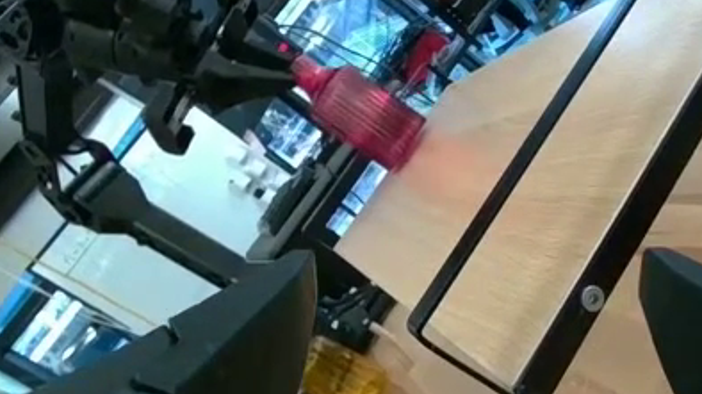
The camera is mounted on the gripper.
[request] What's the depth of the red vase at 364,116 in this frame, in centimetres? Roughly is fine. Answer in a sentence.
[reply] The depth of the red vase at 364,116 is 50 centimeters.
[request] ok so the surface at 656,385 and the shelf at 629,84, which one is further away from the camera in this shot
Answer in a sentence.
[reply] For the surface at 656,385 versus the shelf at 629,84, the deeper object is the surface at 656,385.
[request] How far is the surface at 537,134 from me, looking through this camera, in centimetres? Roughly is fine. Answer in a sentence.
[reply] The camera is separated from the surface at 537,134 by 16 centimeters.
